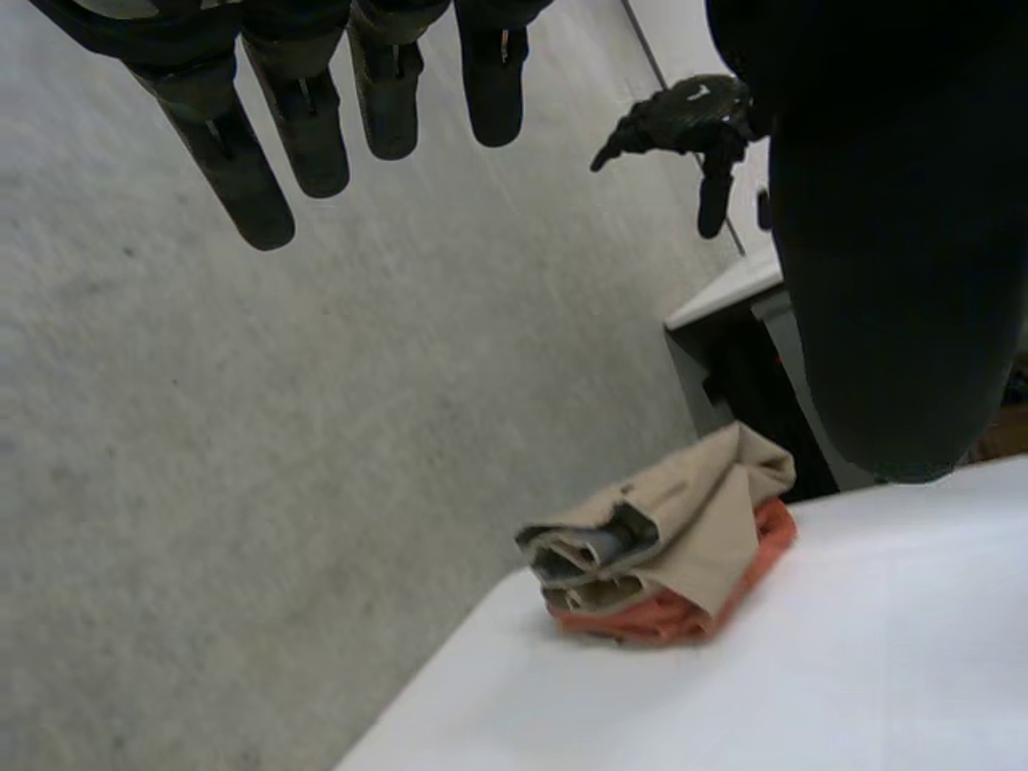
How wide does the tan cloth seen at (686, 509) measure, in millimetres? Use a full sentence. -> The physical width of the tan cloth seen at (686, 509) comes out to 139 mm.
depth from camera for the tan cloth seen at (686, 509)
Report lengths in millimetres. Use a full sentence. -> In camera coordinates, the tan cloth seen at (686, 509) has a depth of 560 mm.
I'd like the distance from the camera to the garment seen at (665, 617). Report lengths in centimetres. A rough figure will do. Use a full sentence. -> The z-distance from the camera to the garment seen at (665, 617) is 56 cm.
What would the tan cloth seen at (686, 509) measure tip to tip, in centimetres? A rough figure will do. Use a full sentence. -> The longest visible dimension of the tan cloth seen at (686, 509) is 27 cm.
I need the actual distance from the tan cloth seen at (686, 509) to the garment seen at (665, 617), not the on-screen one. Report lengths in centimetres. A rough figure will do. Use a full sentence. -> The distance separating the tan cloth seen at (686, 509) and the garment seen at (665, 617) is roughly 10 cm.
